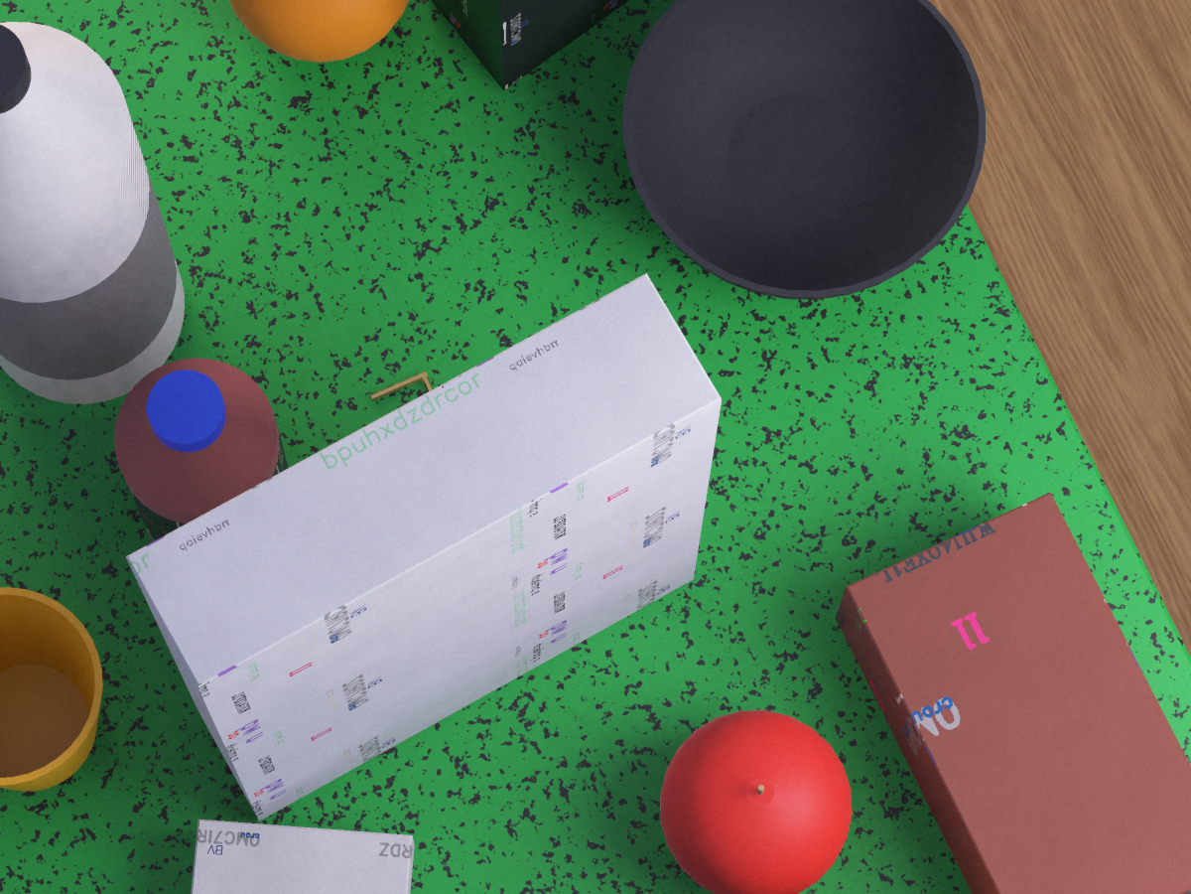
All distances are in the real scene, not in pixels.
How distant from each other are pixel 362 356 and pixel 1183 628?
0.863m

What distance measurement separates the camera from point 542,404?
4.640 ft

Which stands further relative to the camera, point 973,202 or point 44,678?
point 973,202

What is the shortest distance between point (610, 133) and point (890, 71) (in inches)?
4.92

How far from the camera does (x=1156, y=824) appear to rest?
5.302 ft

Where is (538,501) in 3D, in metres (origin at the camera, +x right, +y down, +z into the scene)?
(-0.020, 0.019, 1.408)

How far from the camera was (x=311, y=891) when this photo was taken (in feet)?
5.386

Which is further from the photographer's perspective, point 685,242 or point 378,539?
point 685,242

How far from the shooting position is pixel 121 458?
5.257ft

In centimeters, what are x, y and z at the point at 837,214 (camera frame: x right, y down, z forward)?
(10.5, -10.1, 174.1)

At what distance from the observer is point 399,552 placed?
1.401m

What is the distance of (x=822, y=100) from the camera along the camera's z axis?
5.753ft

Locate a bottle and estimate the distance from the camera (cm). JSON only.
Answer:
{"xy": [195, 441], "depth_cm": 155.9}

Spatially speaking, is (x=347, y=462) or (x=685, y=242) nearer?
(x=347, y=462)

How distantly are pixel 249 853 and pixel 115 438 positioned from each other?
0.596 ft

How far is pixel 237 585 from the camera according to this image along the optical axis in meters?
1.397

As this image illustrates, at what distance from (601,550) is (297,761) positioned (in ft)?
0.523

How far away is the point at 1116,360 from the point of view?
2.484 metres
